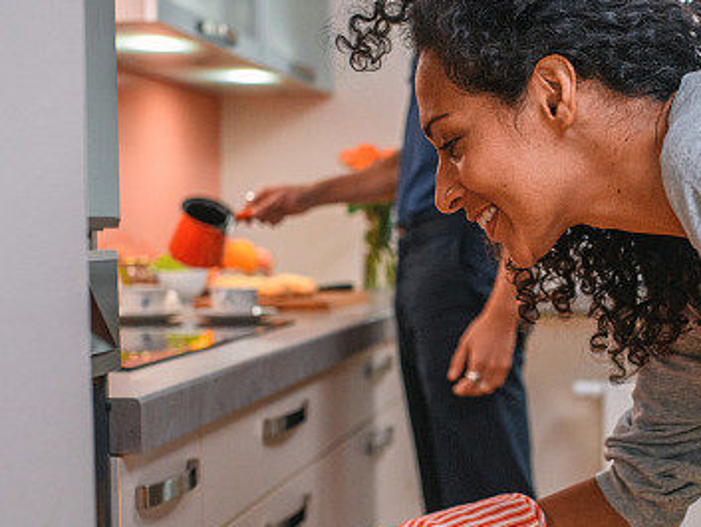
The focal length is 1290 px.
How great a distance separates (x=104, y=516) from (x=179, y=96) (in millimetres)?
2226

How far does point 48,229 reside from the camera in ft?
2.35

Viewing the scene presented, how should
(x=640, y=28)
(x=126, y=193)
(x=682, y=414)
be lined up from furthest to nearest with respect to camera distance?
(x=126, y=193), (x=682, y=414), (x=640, y=28)

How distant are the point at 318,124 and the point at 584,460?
3.89 ft

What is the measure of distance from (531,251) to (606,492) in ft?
0.98

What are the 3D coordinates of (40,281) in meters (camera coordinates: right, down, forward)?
(-0.16, 0.01, 0.71)

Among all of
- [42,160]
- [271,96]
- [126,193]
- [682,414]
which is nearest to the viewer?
[42,160]

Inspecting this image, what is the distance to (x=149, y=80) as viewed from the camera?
10.6ft

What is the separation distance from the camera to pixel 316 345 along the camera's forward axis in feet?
6.67

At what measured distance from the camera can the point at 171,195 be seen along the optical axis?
332 cm

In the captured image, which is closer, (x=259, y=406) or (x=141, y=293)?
(x=259, y=406)

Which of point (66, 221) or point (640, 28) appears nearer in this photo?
point (66, 221)

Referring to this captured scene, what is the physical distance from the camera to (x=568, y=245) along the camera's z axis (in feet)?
3.81

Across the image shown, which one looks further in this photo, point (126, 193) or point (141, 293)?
point (126, 193)

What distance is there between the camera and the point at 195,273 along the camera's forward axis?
249 centimetres

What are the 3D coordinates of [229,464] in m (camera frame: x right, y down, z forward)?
(-0.15, 0.25, 1.66)

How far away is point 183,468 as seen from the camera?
1.49 meters

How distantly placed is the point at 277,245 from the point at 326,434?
1.52 metres

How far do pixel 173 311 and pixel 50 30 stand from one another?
1595 millimetres

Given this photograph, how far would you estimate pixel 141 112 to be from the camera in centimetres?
315

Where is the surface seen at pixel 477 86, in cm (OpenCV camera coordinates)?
(9, -13, 96)

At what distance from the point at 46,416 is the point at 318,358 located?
4.40ft

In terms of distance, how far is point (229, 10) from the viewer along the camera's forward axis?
109 inches
